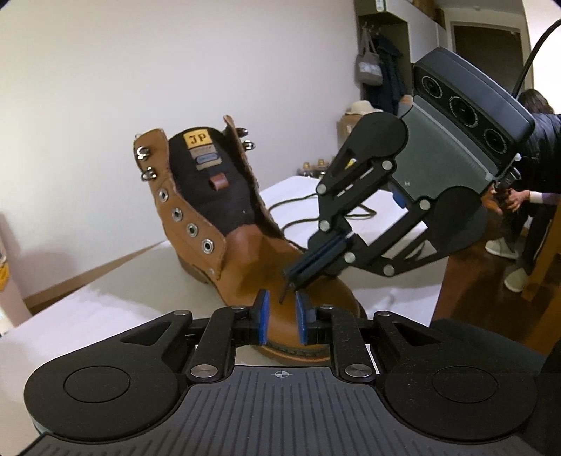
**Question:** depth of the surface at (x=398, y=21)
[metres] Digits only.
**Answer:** 1.61

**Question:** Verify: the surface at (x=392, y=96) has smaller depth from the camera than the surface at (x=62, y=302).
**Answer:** no

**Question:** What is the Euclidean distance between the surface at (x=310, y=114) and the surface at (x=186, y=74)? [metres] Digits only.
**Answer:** 0.97

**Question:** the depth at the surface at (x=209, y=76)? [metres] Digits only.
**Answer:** 1.31

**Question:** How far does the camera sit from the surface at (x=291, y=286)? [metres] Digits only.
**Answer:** 0.19

